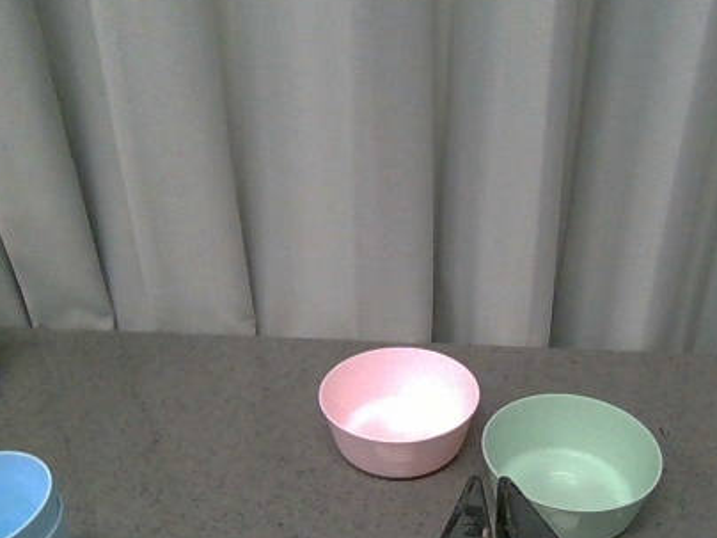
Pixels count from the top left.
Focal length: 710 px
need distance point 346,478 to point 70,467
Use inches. 8.3
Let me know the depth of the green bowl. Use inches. 19.8
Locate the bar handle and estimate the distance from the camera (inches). no bar handle in view
